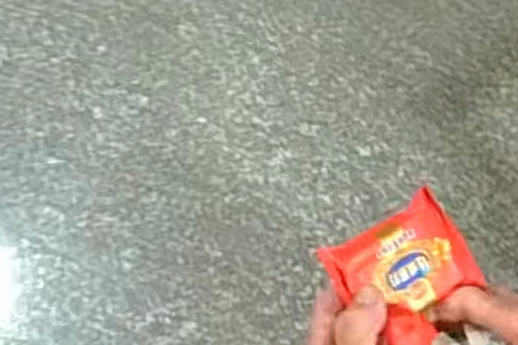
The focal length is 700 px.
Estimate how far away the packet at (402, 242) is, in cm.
40.9
